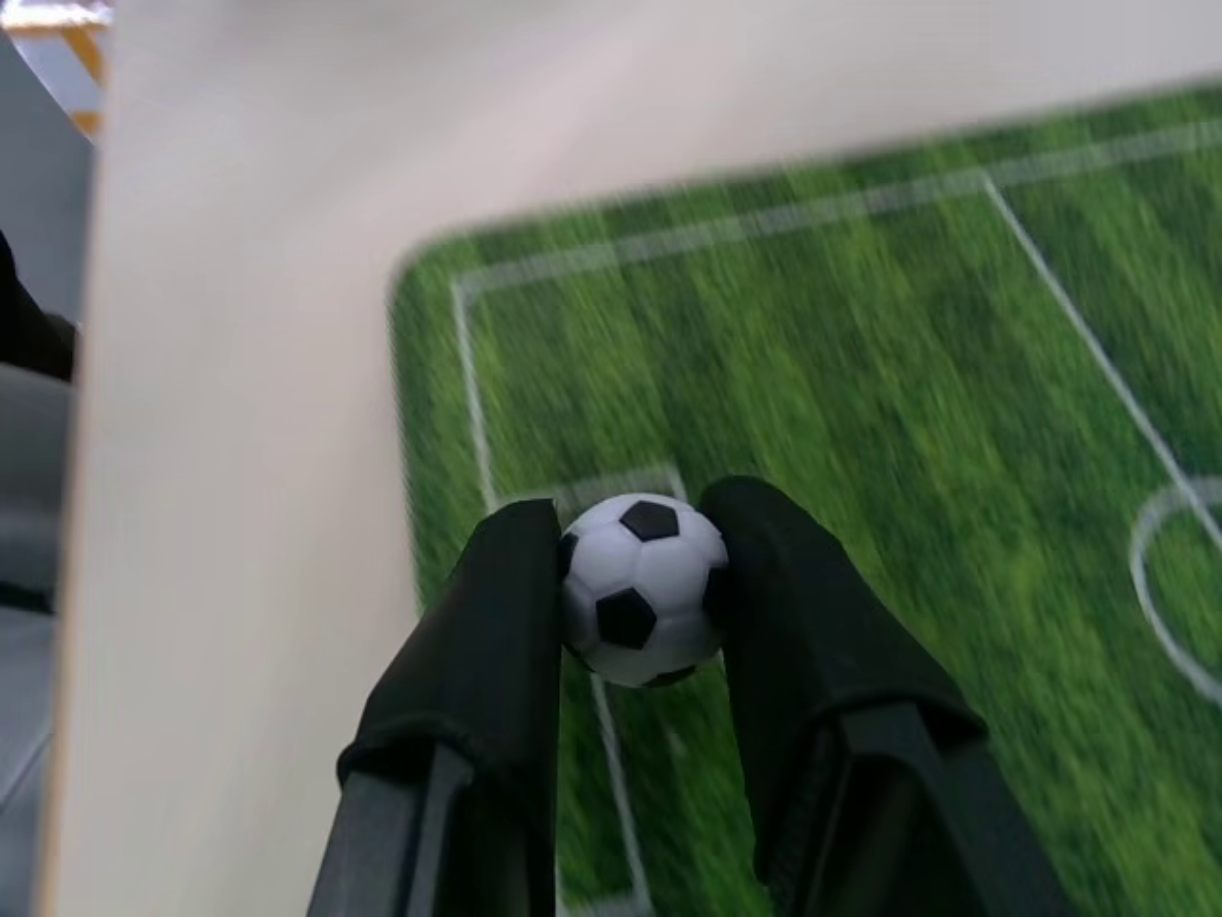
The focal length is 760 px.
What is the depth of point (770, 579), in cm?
7.5
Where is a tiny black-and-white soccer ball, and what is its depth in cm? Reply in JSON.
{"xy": [642, 583], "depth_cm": 8.3}
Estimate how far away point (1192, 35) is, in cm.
17.4
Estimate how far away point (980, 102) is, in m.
0.168
